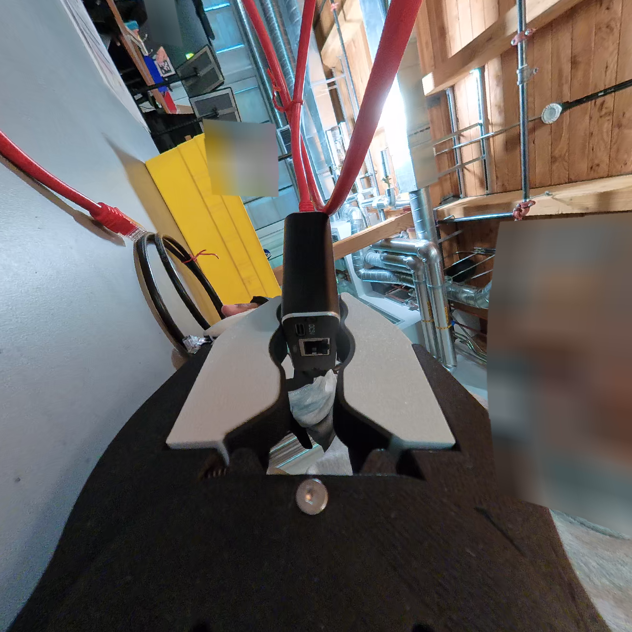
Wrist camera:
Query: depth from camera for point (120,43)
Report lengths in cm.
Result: It's about 223.8 cm away.
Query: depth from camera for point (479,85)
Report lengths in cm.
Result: It's about 241.4 cm away.
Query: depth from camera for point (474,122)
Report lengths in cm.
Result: It's about 267.9 cm away.
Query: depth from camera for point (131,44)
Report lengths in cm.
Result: It's about 236.0 cm away.
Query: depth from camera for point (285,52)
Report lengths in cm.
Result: It's about 422.4 cm away.
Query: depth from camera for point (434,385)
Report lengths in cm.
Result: It's about 7.8 cm away.
